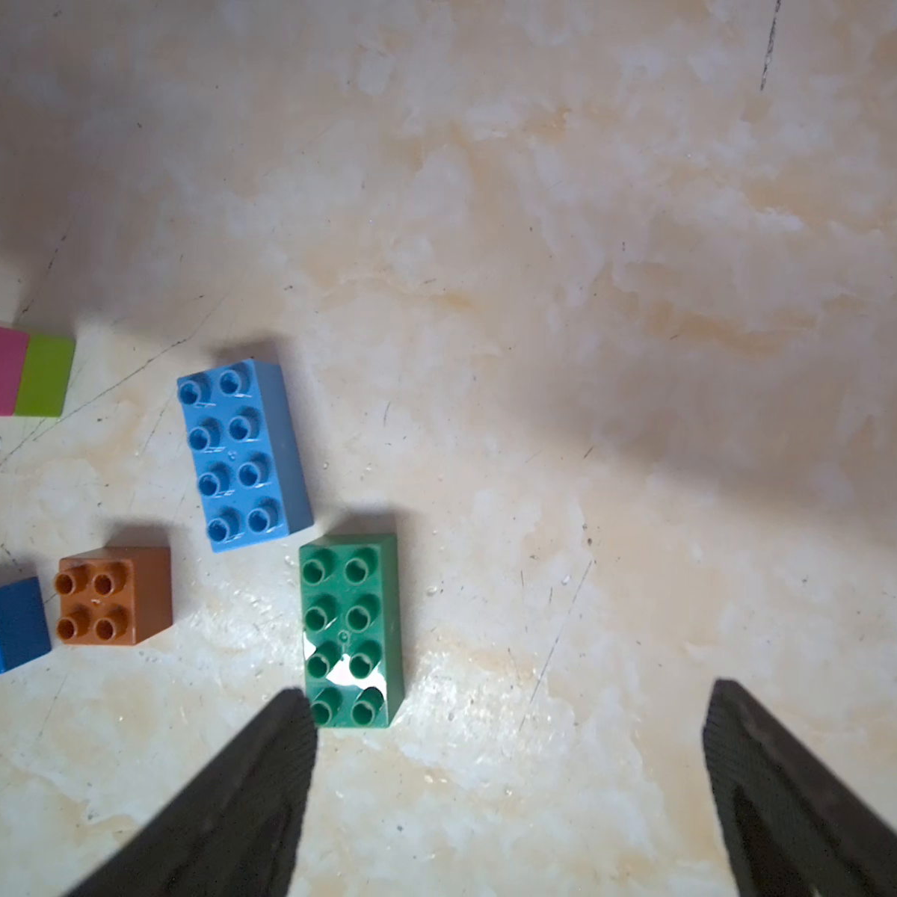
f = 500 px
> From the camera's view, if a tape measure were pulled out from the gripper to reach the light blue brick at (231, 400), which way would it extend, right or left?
left
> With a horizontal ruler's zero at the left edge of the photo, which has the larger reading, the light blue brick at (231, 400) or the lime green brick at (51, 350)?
the light blue brick
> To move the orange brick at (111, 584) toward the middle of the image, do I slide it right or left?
right
